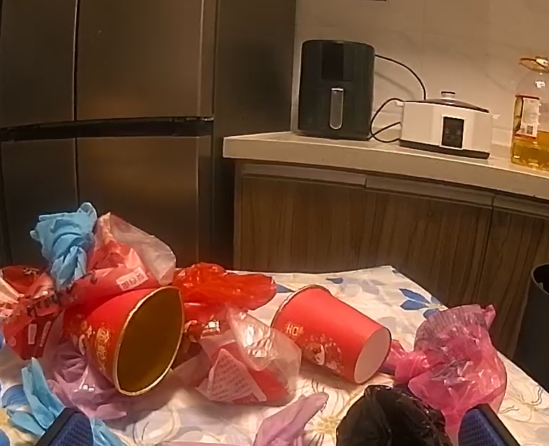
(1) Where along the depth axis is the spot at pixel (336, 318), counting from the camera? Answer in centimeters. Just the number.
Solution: 36.1
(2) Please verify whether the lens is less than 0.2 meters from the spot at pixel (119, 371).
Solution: No.
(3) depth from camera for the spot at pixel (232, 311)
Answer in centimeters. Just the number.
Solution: 33.1
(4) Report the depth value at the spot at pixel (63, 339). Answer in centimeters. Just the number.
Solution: 32.6
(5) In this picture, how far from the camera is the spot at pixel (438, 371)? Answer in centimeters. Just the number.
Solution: 31.4
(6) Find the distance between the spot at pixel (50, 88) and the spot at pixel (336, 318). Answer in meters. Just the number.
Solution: 1.051
